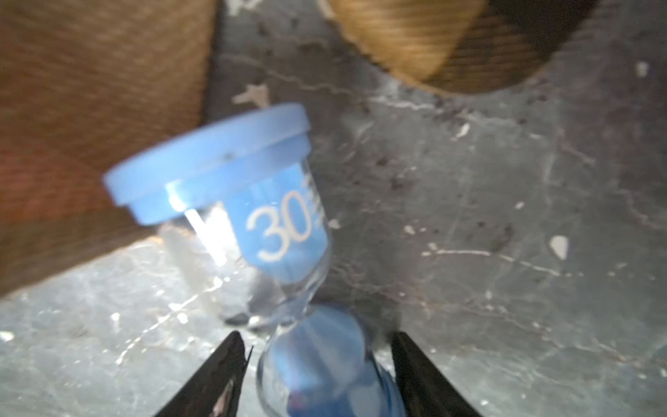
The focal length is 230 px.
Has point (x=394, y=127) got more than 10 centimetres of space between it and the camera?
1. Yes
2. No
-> 2
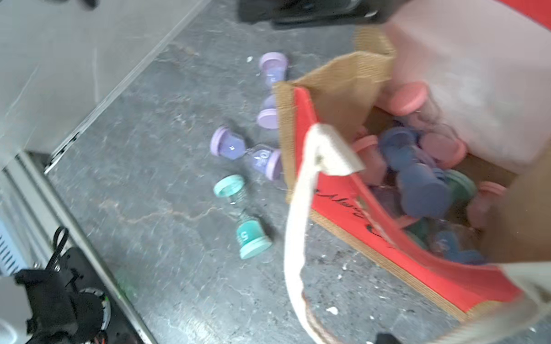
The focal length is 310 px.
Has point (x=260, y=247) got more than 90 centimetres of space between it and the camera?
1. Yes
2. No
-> 2
